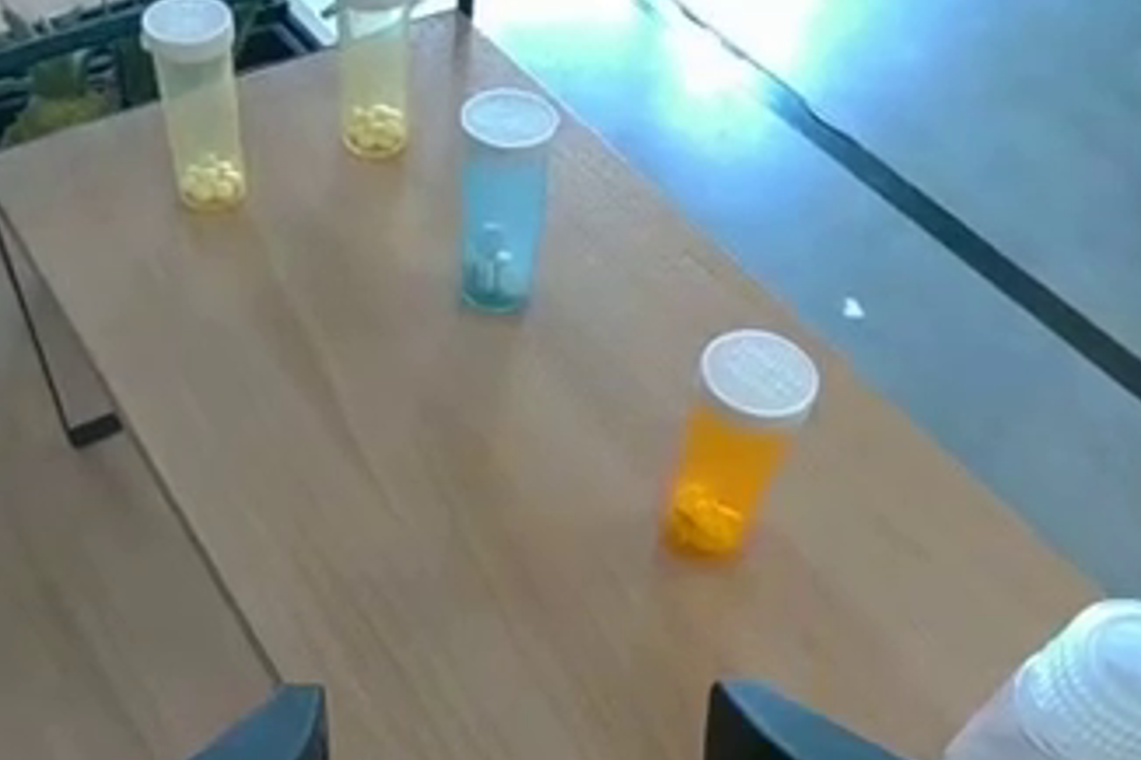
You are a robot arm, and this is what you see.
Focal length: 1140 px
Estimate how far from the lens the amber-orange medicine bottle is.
10.1 inches
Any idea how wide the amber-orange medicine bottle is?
0.9 inches
